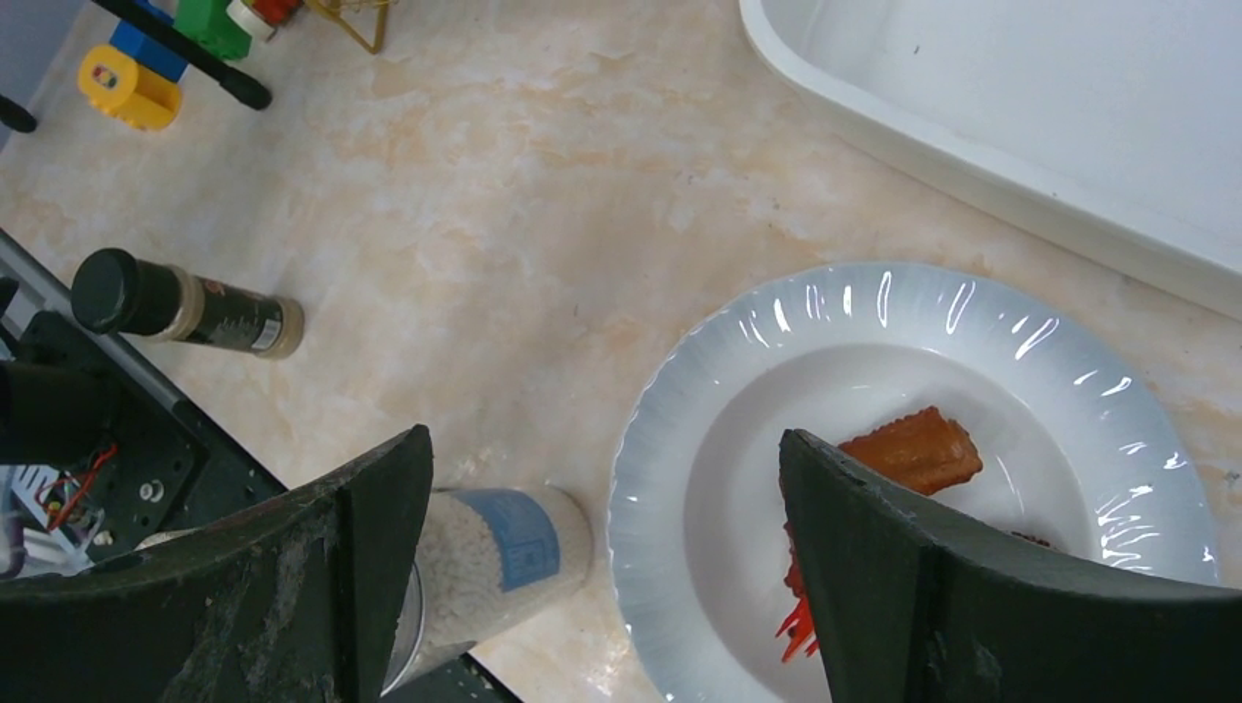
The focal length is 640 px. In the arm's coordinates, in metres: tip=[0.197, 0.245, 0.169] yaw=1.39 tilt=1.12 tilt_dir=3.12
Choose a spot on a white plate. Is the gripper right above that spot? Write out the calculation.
White plate: pixel (860, 343)
Going straight down, the gripper lands at: (705, 468)
Gap right in the picture: about 0.065 m
Gap up in the picture: about 0.049 m
Picture right, in the arm's axes = (cos(yaw), sin(yaw)) = (cos(1.39), sin(1.39)) = (0.180, 0.984)
Picture up, in the arm's axes = (-sin(yaw), cos(yaw)) = (-0.984, 0.180)
Move = gap right * picture right + gap up * picture up = 0.065 * (0.180, 0.984) + 0.049 * (-0.984, 0.180) = (-0.037, 0.073) m
Goal = tip + move = (0.197, 0.245) + (-0.037, 0.073) = (0.160, 0.318) m
Distance to move = sqrt((-0.037)^2 + 0.073^2) = 0.082 m
Lined up (within 0.02 m)? 0.082 >= 0.02, so no
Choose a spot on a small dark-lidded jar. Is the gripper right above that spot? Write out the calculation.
Small dark-lidded jar: pixel (144, 299)
Going straight down, the gripper lands at: (705, 468)
Gap right in the picture: about -0.250 m
Gap up in the picture: about 0.078 m
Picture right, in the arm's axes = (cos(yaw), sin(yaw)) = (cos(1.39), sin(1.39)) = (0.180, 0.984)
Picture up, in the arm's axes = (-sin(yaw), cos(yaw)) = (-0.984, 0.180)
Move = gap right * picture right + gap up * picture up = -0.250 * (0.180, 0.984) + 0.078 * (-0.984, 0.180) = (-0.122, -0.232) m
Goal = tip + move = (0.197, 0.245) + (-0.122, -0.232) = (0.075, 0.013) m
Distance to move = sqrt((-0.122)^2 + (-0.232)^2) = 0.262 m
Lined up (within 0.02 m)? 0.262 >= 0.02, so no
